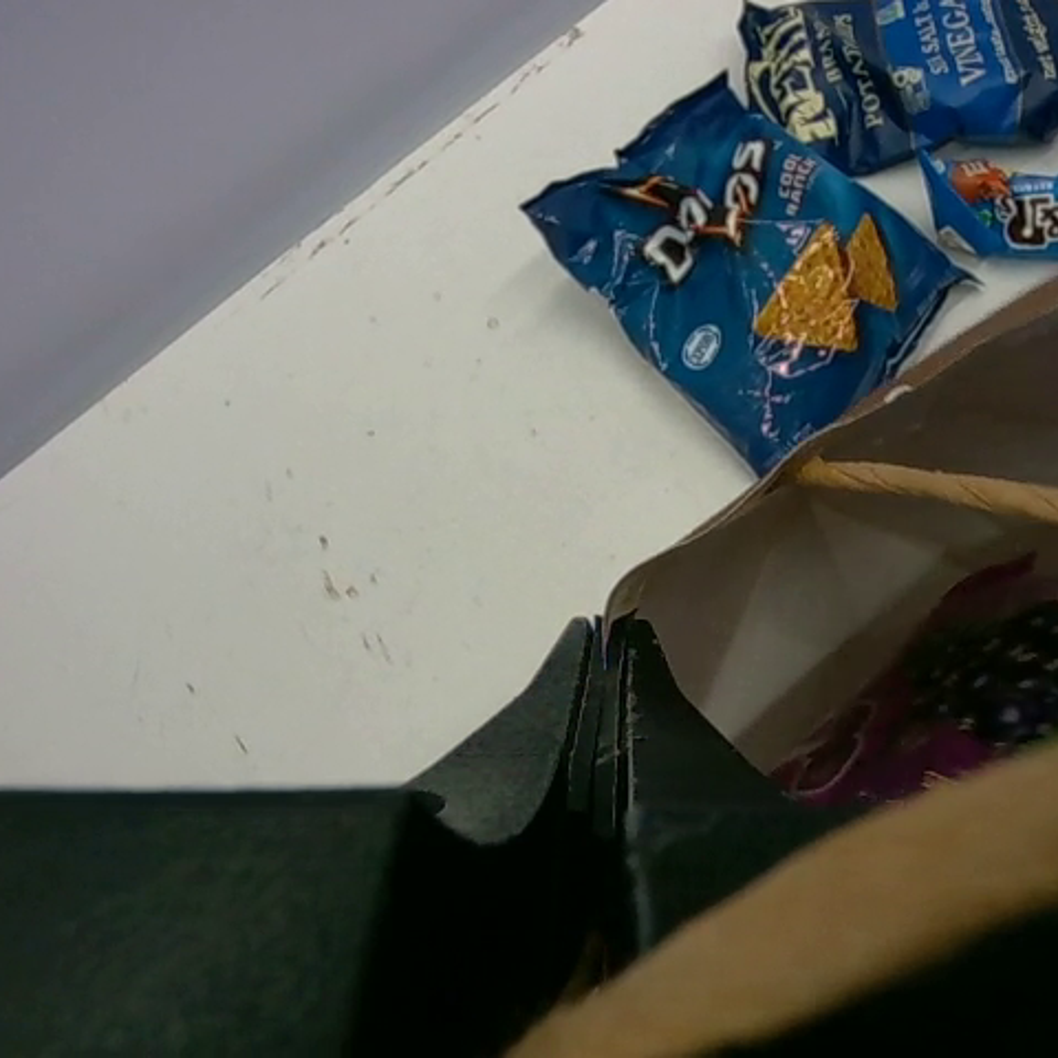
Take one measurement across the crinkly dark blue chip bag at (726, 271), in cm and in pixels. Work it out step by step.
Physical span ≈ 13.3 cm
Edges: (642, 354), (833, 167)
Apparent span = √((833 − 642)² + (354 − 167)²) = 267 px
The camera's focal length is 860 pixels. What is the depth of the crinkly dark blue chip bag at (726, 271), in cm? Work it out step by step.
Distance from the camera = focal length × physical span / apparent span = 860 × 13.3 / 267 = 42.8 cm
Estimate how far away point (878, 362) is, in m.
0.433
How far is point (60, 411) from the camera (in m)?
0.573
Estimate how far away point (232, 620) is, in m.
0.484
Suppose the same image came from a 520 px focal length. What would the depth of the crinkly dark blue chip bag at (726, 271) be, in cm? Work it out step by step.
Distance from the camera = focal length × physical span / apparent span = 520 × 13.3 / 267 = 25.9 cm
